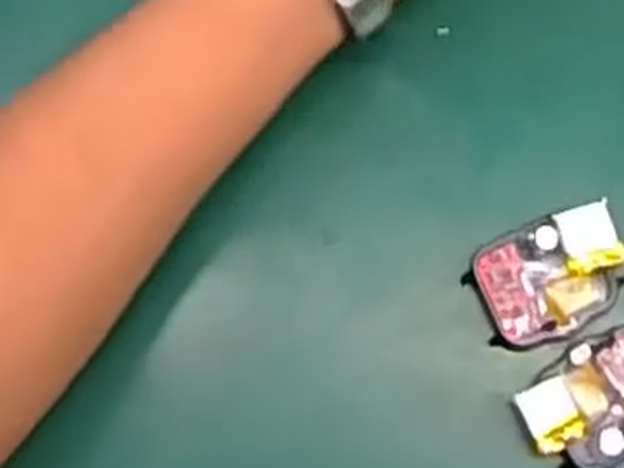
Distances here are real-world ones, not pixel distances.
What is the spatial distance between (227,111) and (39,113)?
54 millimetres

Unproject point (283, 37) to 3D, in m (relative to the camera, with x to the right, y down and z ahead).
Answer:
(-0.009, -0.060, 0.361)

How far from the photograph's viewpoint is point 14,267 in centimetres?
35.8

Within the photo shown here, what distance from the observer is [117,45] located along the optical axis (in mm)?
357

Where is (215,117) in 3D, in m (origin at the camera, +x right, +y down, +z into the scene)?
(-0.029, -0.035, 0.363)

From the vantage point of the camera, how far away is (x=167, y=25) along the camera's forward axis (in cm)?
35.5

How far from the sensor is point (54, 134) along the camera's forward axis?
355 mm

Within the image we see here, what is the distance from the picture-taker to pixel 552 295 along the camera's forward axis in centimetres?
39.0

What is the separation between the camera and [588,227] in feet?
1.260

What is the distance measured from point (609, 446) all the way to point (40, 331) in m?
0.179

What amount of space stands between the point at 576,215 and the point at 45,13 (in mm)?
237

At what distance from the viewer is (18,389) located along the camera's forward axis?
0.376 m

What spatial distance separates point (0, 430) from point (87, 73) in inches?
4.41

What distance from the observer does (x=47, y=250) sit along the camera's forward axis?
1.171ft

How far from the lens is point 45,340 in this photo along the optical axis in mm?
370

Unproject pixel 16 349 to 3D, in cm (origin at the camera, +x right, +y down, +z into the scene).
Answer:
(-8.5, 3.3, 36.7)
